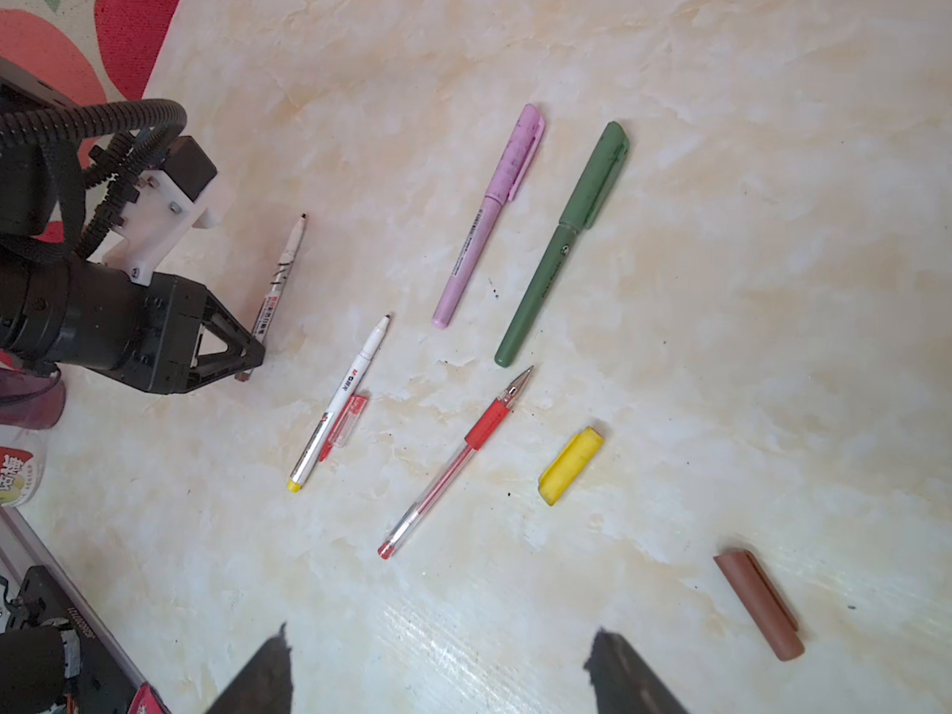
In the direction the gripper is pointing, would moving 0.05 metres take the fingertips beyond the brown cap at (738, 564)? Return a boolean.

false

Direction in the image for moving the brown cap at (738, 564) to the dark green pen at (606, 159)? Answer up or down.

up

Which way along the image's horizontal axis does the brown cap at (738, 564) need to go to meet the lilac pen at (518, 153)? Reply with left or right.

left

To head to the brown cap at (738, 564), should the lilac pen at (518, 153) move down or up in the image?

down

